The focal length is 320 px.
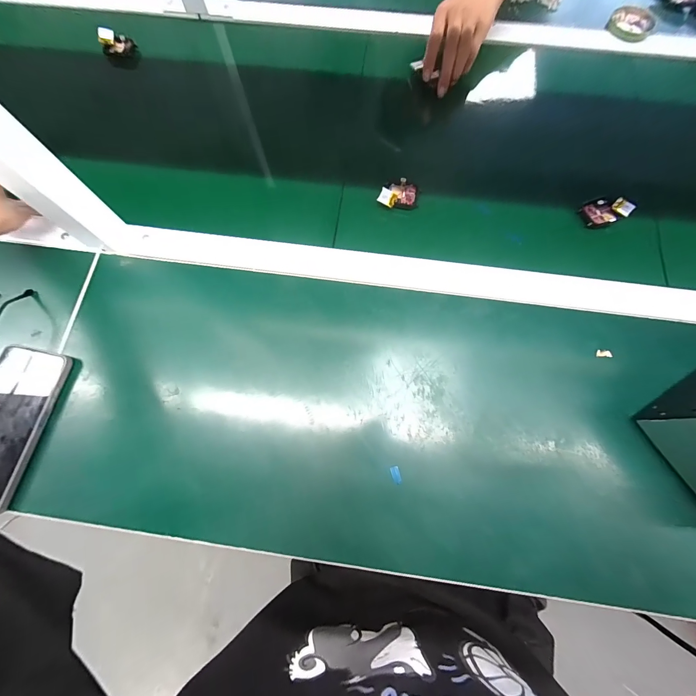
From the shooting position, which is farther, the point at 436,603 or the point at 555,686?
the point at 436,603

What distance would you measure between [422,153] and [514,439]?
1.067m

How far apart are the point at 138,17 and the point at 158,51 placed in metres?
0.044

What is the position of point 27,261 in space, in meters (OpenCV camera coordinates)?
(-0.404, -0.110, 0.407)

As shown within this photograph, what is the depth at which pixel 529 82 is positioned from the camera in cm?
92.5

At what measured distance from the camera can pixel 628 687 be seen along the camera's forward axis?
1007 mm

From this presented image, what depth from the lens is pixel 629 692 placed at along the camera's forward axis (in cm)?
100.2

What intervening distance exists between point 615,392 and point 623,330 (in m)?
0.071

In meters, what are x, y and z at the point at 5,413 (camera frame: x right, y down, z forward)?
(-0.369, 0.071, 0.349)

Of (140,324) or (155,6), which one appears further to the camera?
(155,6)

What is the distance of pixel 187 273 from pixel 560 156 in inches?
60.67

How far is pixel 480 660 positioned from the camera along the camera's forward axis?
0.907ft

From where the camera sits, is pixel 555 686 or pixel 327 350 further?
pixel 327 350

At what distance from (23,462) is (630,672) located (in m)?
1.660

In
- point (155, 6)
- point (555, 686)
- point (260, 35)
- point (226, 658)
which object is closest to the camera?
point (226, 658)

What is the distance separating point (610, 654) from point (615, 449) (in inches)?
49.36

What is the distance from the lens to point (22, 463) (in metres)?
0.338

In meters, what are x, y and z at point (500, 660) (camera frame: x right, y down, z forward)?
(0.136, 0.278, 0.286)

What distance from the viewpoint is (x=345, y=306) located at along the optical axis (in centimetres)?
58.7

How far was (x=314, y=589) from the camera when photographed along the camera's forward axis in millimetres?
381

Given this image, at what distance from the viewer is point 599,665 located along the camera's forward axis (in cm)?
105.9

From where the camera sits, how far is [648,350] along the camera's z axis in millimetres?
362

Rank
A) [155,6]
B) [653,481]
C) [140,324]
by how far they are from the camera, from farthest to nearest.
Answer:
[155,6] > [140,324] > [653,481]
